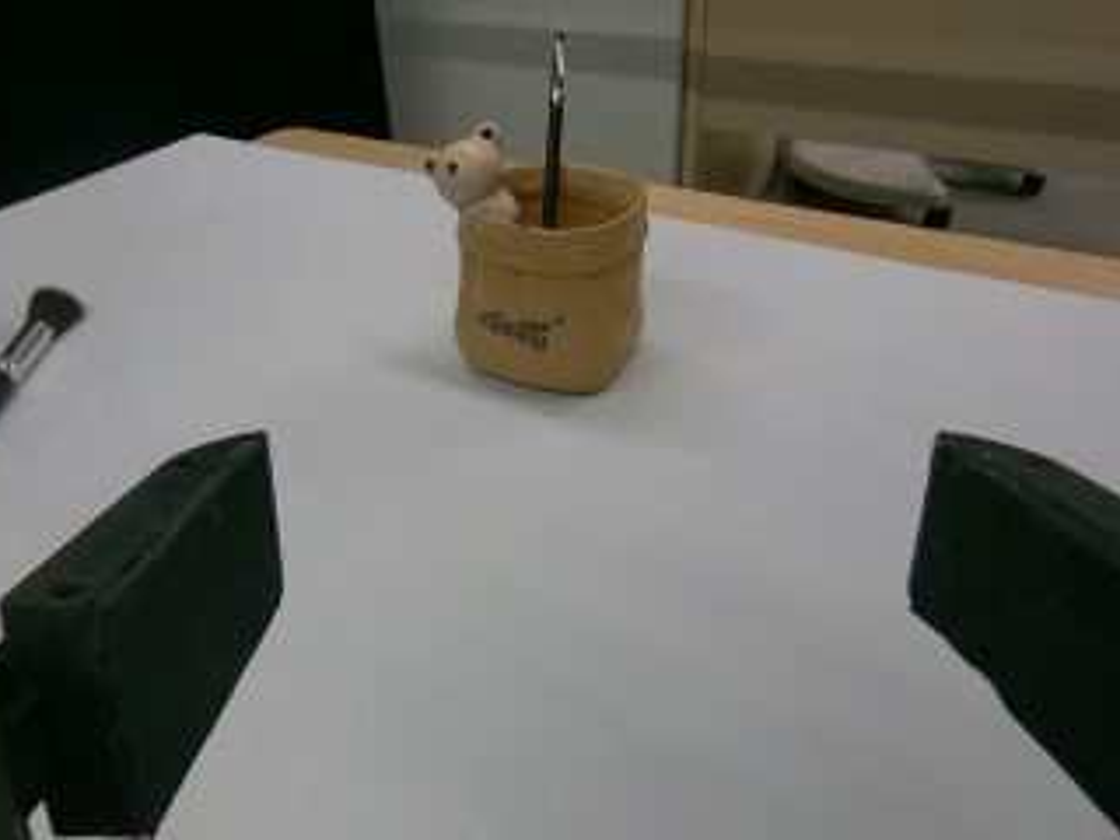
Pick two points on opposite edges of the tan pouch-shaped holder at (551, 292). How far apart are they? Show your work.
Actual size ~ 7.3 cm
Opposite edges: (461, 275), (640, 282)
Size in pixels = sqrt((640 - 461)**2 + (282 - 275)**2) = 179 px
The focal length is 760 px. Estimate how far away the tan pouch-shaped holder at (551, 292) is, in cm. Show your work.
Depth = focal length * actual size / size in pixels = 760 * 7.3 / 179 = 31.0 cm
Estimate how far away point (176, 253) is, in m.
0.473
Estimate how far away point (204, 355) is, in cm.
37.6
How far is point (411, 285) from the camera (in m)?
0.420
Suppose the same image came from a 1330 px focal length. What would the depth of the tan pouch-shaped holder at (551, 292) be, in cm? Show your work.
Depth = focal length * actual size / size in pixels = 1330 * 7.3 / 179 = 54.2 cm
